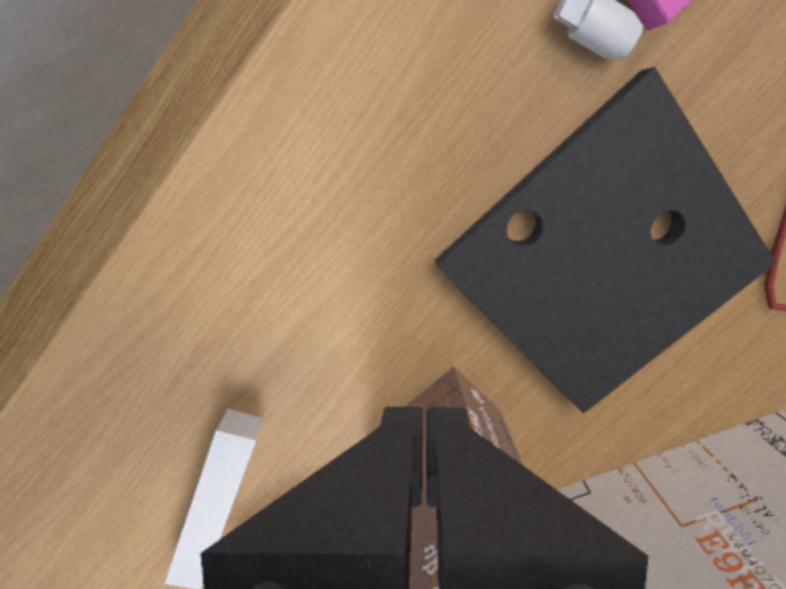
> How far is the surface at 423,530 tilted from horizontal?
90°
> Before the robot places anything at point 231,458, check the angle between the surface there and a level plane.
0°
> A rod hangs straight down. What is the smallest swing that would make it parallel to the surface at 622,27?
88°
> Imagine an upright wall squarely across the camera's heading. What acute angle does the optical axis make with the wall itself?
22°
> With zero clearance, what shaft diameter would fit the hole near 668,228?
0.017 meters
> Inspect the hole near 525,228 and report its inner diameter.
0.017 meters
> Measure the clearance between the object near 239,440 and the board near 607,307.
0.123 meters
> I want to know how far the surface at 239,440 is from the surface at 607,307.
0.192 meters
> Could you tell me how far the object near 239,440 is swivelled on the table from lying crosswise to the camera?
68°
